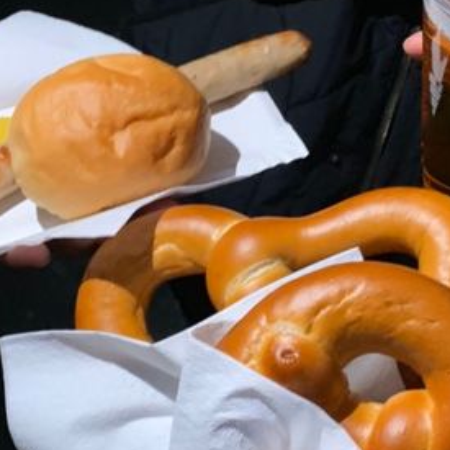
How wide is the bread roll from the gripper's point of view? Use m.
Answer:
Roughly 0.086 m.
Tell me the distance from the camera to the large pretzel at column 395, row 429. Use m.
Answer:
About 0.372 m.
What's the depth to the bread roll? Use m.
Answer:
0.492 m, roughly.
